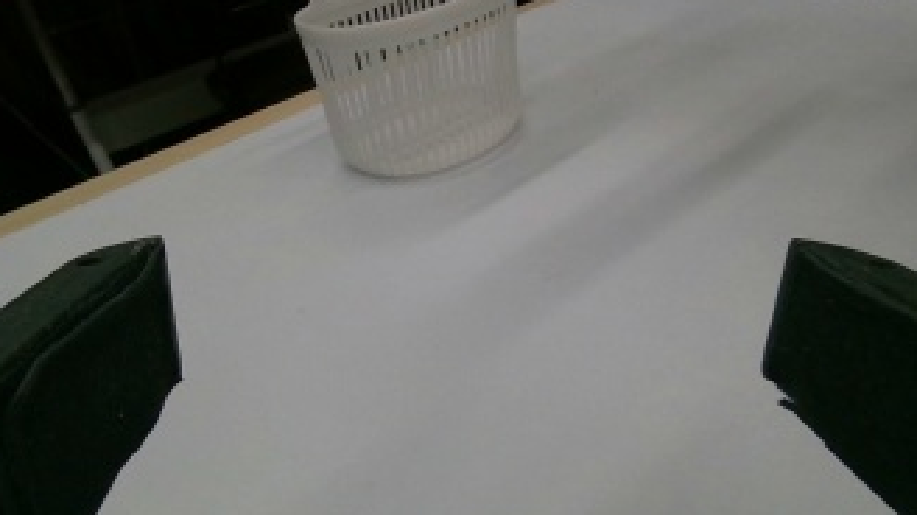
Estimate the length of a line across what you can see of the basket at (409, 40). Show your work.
Actual size ≈ 12.3 cm
Edges: (304, 52), (517, 41)
Apparent size = √((517 − 304)² + (52 − 41)²) = 213 px
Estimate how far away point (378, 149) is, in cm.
36.0
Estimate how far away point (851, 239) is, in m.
0.262
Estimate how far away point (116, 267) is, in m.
0.078
